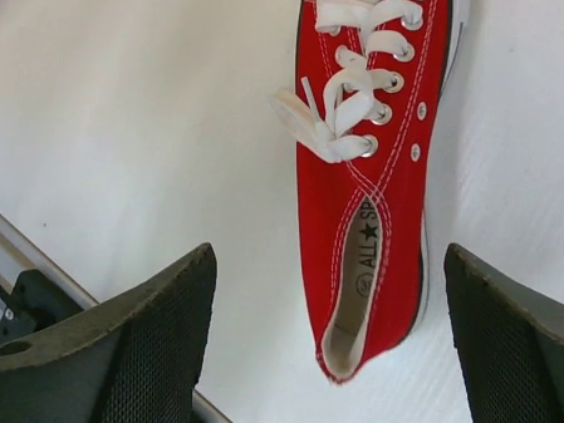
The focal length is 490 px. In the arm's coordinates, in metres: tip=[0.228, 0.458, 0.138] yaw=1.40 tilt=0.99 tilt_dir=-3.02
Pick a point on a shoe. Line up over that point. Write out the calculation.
Shoe: at (385, 1)
Going straight down, the gripper lands at: (387, 245)
Offset right in the picture ~ -0.001 m
Offset up in the picture ~ 0.108 m
Picture right, in the arm's axes = (cos(yaw), sin(yaw)) = (cos(1.40), sin(1.40)) = (0.170, 0.985)
Picture up, in the arm's axes = (-sin(yaw), cos(yaw)) = (-0.985, 0.170)
Move = offset right * picture right + offset up * picture up = -0.001 * (0.170, 0.985) + 0.108 * (-0.985, 0.170) = (-0.107, 0.017) m
Target = tip + move = (0.228, 0.458) + (-0.107, 0.017) = (0.121, 0.475) m
Length of the move = sqrt((-0.107)**2 + 0.017**2) = 0.108 m
Already lined up (within 0.02 m)? 0.108 >= 0.02, so no
